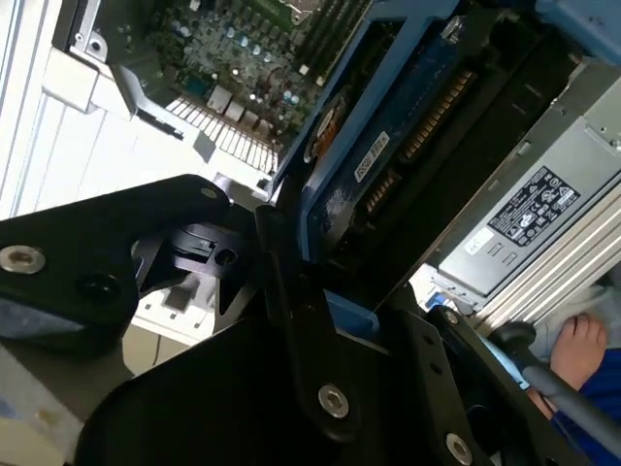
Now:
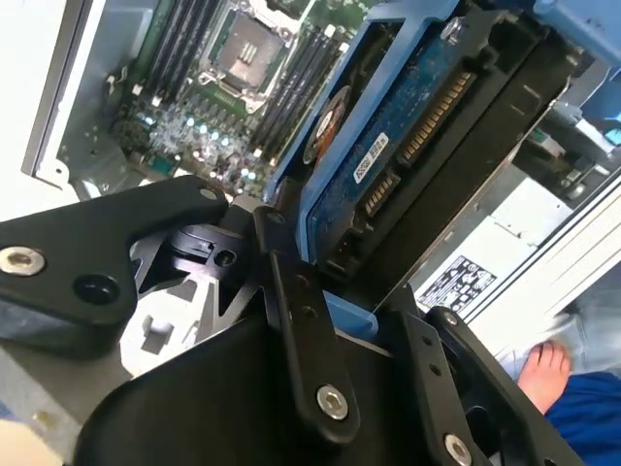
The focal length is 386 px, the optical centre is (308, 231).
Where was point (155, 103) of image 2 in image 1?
[193, 6]
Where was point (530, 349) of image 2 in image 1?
[563, 321]
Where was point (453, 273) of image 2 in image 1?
[532, 189]
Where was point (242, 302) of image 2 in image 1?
on the gripper
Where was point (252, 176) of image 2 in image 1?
[295, 99]
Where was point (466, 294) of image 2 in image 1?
[543, 216]
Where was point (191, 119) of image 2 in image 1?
[231, 31]
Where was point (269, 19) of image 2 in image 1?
out of view
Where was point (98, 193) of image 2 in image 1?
[139, 85]
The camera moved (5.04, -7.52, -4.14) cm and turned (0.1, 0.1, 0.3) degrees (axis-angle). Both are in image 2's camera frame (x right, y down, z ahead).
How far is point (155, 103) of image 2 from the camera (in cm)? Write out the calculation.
Match in image 1: (193, 6)
Lens distortion: small
Without the rotation = (193, 6) rotated by (-0.1, -0.1, -0.3) degrees = (191, 7)
Shift in y = 7 - 103 = -96 px
Pixels from centre = 7 - 231 = -224 px
Depth = (focal length * move down - pixels from centre * move ahead) / shift = (386 * (-7.52) - (-224) * (-4.14)) / (-96) = (-2902.72 - 927.36) / (-96) = -3830.08 / (-96) = 39.9 cm
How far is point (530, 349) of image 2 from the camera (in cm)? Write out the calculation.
Match in image 1: (563, 321)
Lens distortion: small
Without the rotation = (563, 321) rotated by (-0.1, -0.1, -0.3) degrees = (563, 320)
Shift in x = 563 - 530 = 33 px
Pixels from centre = 563 - 308 = 255 px
Depth = (focal length * move right - pixels from centre * move ahead) / shift = (386 * 5.04 - 255 * (-4.14)) / 33 = (1945.44 - (-1055.7)) / 33 = 3001.14 / 33 = 90.9 cm
